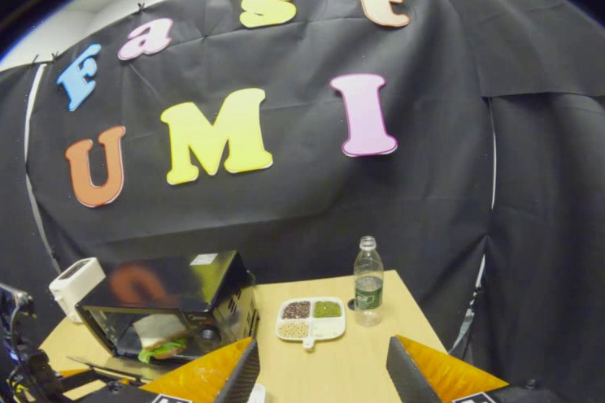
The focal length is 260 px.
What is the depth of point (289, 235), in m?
0.801
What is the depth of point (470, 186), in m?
0.726
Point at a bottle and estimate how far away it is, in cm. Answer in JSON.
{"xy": [369, 262], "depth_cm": 48.8}
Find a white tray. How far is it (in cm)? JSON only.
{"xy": [326, 327], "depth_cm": 54.7}
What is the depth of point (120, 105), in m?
0.606
